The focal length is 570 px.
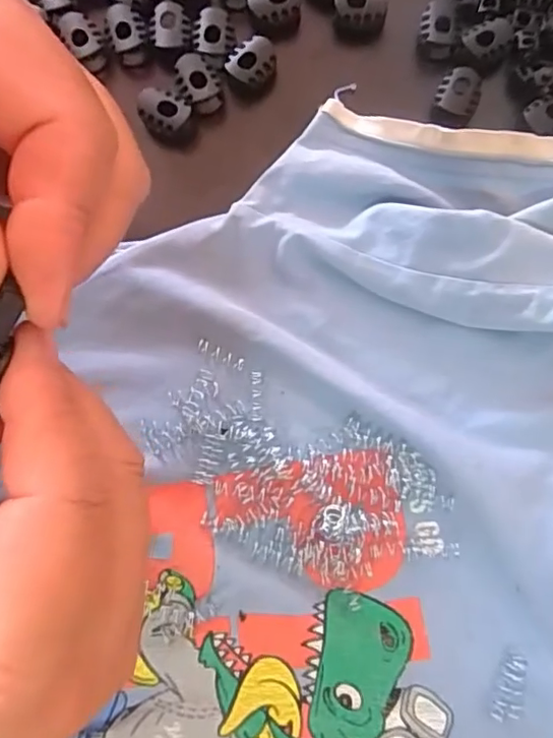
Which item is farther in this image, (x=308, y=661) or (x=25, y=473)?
(x=308, y=661)

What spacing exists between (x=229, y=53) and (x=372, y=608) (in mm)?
216

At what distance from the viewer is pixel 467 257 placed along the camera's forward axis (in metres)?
0.19

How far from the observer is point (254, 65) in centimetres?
22.3

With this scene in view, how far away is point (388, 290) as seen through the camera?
205 millimetres

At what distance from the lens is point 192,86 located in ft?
0.73

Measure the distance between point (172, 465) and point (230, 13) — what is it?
0.18m

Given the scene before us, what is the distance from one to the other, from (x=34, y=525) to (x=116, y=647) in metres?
0.04

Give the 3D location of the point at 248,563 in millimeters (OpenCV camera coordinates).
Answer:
(-9, 65, 196)

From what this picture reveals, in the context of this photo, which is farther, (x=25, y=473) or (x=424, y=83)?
(x=424, y=83)

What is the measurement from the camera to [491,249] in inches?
7.48

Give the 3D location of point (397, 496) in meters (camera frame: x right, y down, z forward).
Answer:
(0.042, 0.044, 0.195)

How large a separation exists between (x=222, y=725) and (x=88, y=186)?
0.17m

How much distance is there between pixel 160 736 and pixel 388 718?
0.241ft

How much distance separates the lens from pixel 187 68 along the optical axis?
0.22 meters

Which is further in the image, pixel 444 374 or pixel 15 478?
pixel 444 374

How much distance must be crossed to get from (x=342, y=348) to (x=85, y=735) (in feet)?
0.49

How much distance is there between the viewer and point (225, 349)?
0.21 meters

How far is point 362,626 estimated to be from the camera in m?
0.19

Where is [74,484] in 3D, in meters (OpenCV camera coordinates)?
(-0.040, 0.023, 0.117)

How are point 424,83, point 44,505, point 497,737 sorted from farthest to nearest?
point 424,83 > point 497,737 > point 44,505

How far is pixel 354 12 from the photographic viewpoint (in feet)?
0.73

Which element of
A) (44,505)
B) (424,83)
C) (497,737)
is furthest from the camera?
(424,83)
